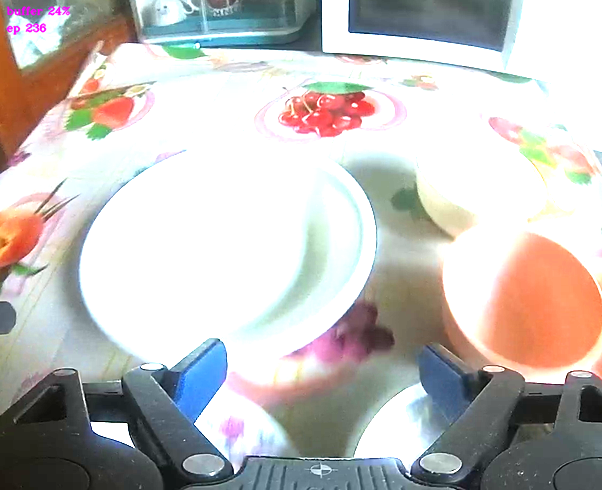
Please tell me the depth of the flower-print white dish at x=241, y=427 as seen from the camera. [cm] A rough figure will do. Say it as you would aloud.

twenty-one centimetres

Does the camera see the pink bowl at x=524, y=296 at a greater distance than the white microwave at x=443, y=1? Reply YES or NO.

NO

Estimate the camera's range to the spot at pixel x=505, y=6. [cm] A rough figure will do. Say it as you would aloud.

fifty centimetres

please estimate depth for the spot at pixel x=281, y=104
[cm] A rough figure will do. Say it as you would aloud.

forty-eight centimetres

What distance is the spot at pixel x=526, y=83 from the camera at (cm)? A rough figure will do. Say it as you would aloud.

fifty-six centimetres

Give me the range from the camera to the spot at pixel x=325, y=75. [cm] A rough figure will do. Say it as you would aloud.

fifty-five centimetres

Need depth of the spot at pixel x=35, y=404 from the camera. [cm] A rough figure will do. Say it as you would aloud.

seven centimetres

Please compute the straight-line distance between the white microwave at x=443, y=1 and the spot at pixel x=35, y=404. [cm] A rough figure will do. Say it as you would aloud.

sixty-eight centimetres

